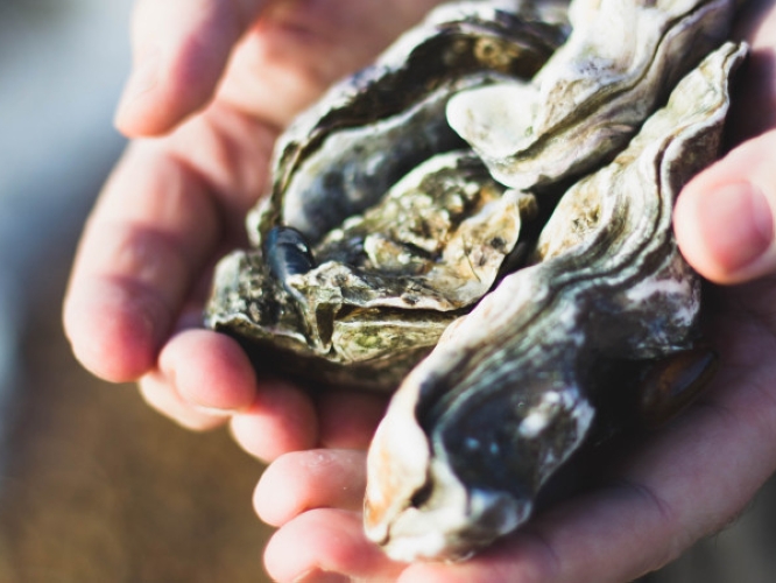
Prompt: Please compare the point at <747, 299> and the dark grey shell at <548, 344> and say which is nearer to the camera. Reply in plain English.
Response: When the point at <747, 299> and the dark grey shell at <548, 344> are compared by distance to the camera, the closer is the dark grey shell at <548, 344>.

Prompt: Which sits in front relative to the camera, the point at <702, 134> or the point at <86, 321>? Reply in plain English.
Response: Out of the point at <702, 134> and the point at <86, 321>, closest to the camera is the point at <702, 134>.

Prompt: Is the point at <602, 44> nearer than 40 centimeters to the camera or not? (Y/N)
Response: Y

